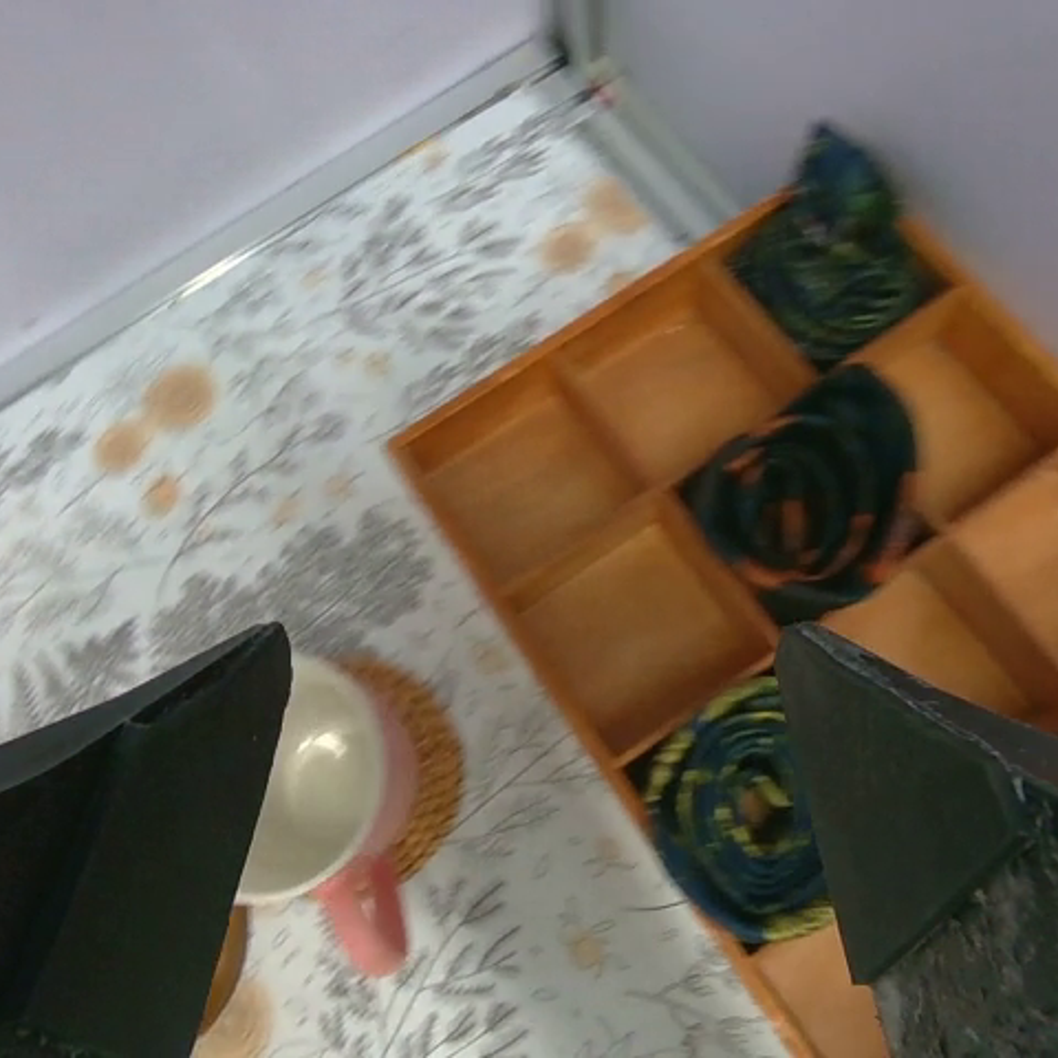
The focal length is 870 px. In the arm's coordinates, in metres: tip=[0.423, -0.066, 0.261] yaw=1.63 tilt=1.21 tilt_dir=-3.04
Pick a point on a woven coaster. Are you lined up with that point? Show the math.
Woven coaster: pixel (437, 743)
Going straight down, the gripper lands at: (591, 755)
Gap right in the image ≈ -0.071 m
Gap up in the image ≈ 0.009 m
Image right, in the arm's axes = (cos(yaw), sin(yaw)) = (cos(1.63), sin(1.63)) = (-0.059, 0.998)
Image up, in the arm's axes = (-sin(yaw), cos(yaw)) = (-0.998, -0.059)
Move = gap right × image right + gap up × image up = -0.071 × (-0.059, 0.998) + 0.009 × (-0.998, -0.059) = (-0.005, -0.071) m
New position = tip + move = (0.423, -0.066) + (-0.005, -0.071) = (0.418, -0.137) m
Distance to move = √((-0.005)² + (-0.071)²) = 0.071 m
Lined up (within 0.02 m)? 0.071 ≥ 0.02, so no
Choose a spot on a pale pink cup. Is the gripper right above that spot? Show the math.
Pale pink cup: pixel (340, 847)
Going straight down, the gripper lands at: (591, 755)
Gap right in the image ≈ -0.078 m
Gap up in the image ≈ -0.034 m
Image right, in the arm's axes = (cos(yaw), sin(yaw)) = (cos(1.63), sin(1.63)) = (-0.059, 0.998)
Image up, in the arm's axes = (-sin(yaw), cos(yaw)) = (-0.998, -0.059)
Move = gap right × image right + gap up × image up = -0.078 × (-0.059, 0.998) + (-0.034) × (-0.998, -0.059) = (0.039, -0.076) m
New position = tip + move = (0.423, -0.066) + (0.039, -0.076) = (0.462, -0.142) m
Distance to move = √(0.039² + (-0.076)²) = 0.085 m
Lined up (within 0.02 m)? 0.085 ≥ 0.02, so no
